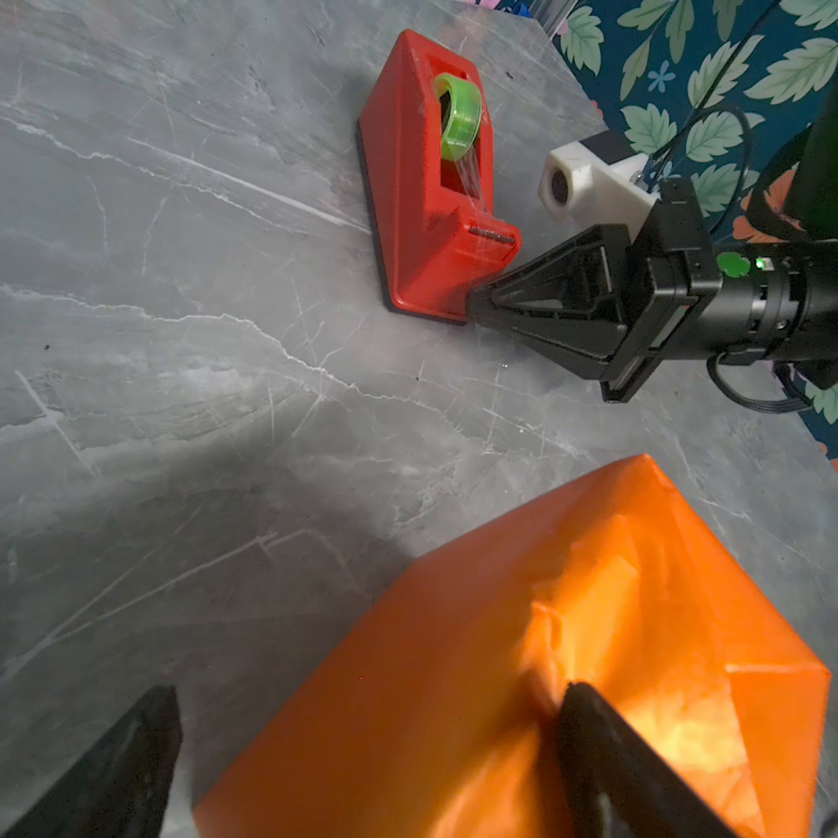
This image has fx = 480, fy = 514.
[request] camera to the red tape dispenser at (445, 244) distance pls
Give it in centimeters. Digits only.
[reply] 25.8
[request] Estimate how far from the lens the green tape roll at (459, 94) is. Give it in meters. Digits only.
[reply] 0.278
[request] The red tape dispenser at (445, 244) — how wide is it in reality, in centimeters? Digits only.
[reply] 7.9
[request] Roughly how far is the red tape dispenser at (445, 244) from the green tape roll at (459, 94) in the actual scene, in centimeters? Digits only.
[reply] 9.1
